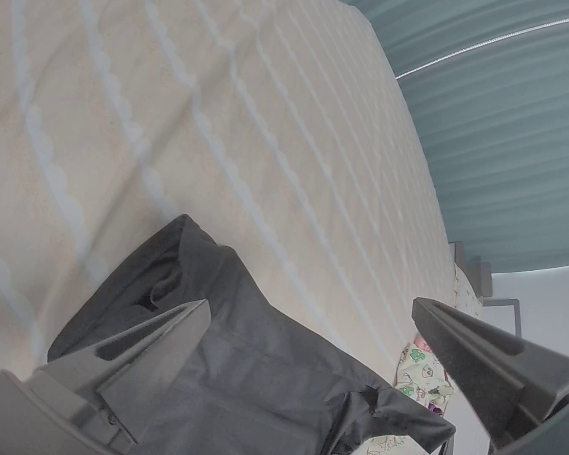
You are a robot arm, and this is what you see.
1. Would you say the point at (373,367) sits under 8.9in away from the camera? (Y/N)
N
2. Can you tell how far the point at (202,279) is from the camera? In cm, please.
It's roughly 19.2cm from the lens.
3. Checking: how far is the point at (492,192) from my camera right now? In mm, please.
I'd say 1084mm.
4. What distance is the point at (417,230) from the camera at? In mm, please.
Its depth is about 675mm.
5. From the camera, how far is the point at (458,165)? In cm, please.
The depth is 113.7cm.
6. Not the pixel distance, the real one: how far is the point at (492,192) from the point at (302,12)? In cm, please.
Around 156.3cm.
